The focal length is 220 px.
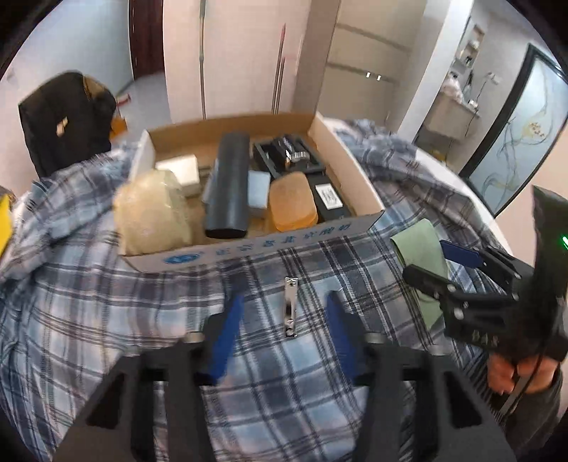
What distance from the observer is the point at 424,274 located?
0.15 metres

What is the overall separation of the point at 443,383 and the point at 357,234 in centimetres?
19.4

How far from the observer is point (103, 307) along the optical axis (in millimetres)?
142

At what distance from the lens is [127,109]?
176.9cm

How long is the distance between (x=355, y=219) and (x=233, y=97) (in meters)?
1.58

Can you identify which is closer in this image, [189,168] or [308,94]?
[189,168]

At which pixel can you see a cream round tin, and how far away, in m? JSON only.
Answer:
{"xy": [153, 213], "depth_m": 0.132}

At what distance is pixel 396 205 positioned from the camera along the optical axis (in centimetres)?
26.7

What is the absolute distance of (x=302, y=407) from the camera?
5.18 inches

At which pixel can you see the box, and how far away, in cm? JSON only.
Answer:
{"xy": [256, 245], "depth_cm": 17.8}

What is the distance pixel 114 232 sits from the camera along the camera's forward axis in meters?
0.18

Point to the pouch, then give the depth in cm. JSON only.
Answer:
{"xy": [422, 252], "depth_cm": 17.8}

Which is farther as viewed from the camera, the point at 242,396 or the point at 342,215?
the point at 342,215

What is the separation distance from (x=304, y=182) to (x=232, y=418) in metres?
0.22

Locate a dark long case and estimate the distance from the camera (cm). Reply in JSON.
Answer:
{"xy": [229, 184], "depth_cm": 19.2}

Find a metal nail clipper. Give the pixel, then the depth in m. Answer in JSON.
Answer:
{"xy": [290, 305], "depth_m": 0.174}

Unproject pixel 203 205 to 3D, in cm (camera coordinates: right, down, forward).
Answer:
(-7.9, -3.4, 20.4)

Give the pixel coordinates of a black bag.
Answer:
[67, 121]

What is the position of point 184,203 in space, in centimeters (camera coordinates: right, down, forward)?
(-8.9, -3.2, 17.8)

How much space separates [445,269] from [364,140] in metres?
0.24

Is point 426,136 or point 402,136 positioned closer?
point 402,136

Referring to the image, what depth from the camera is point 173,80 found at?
41.35 inches

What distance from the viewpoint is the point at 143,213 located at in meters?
0.13
